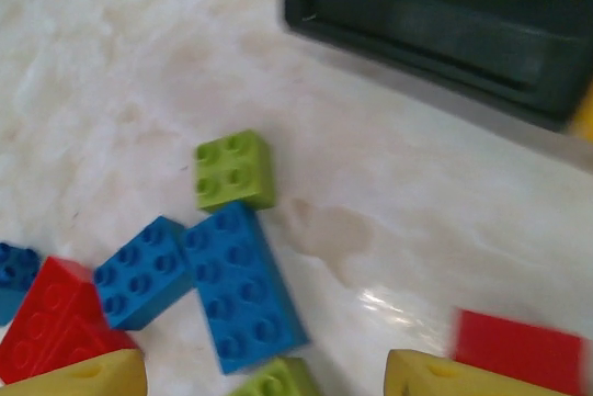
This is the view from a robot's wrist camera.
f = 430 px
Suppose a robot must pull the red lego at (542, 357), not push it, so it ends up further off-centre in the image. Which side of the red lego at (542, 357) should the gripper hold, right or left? Right.
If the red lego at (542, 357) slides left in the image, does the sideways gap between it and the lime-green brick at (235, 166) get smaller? Yes.
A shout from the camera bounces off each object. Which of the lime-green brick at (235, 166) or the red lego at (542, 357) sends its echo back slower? The lime-green brick.
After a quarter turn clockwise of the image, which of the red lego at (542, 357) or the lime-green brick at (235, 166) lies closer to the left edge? The red lego.
